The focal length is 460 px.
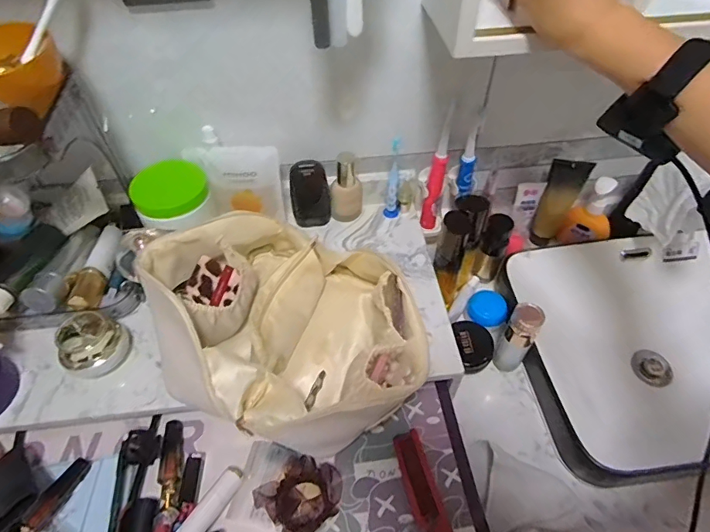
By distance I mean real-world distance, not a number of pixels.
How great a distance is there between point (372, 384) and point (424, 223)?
345mm

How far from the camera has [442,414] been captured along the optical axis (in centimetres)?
52.4

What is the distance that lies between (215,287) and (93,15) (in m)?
0.303

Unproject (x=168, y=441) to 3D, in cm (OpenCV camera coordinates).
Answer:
(-20.5, 19.4, 50.2)

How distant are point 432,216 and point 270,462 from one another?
420 mm

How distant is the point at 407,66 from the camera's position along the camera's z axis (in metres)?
0.544

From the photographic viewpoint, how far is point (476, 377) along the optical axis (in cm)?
62.7

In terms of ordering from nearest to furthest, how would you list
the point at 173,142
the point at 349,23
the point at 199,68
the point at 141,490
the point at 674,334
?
the point at 349,23
the point at 141,490
the point at 199,68
the point at 173,142
the point at 674,334

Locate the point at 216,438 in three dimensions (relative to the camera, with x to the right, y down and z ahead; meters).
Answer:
(-0.155, 0.193, 0.510)

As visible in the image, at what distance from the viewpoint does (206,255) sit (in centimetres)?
54.7

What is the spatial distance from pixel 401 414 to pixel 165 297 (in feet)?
0.961

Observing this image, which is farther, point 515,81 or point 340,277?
point 515,81

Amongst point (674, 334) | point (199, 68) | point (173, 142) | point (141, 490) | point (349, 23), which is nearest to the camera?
point (349, 23)

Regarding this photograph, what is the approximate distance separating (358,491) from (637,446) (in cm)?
36.2

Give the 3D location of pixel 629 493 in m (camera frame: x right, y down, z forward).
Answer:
(0.320, 0.265, 0.531)

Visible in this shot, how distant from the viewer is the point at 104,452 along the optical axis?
1.629ft

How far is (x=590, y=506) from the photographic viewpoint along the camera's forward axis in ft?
1.746

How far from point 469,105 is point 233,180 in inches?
12.65

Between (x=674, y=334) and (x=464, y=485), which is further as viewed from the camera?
(x=674, y=334)

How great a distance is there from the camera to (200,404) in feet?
1.551

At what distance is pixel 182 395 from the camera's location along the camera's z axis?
0.483 meters

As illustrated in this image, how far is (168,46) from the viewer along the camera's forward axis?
490mm

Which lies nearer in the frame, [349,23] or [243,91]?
[349,23]
